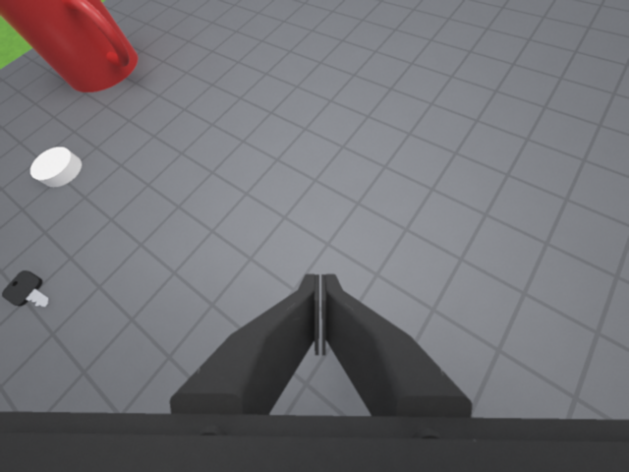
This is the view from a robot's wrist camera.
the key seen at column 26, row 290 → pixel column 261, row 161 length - 8 in.
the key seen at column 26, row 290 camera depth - 8 in.
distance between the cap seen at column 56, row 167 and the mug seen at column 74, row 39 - 5 in.
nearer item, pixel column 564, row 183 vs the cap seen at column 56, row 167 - Pixel column 564, row 183.
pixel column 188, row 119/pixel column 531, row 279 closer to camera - Pixel column 531, row 279.
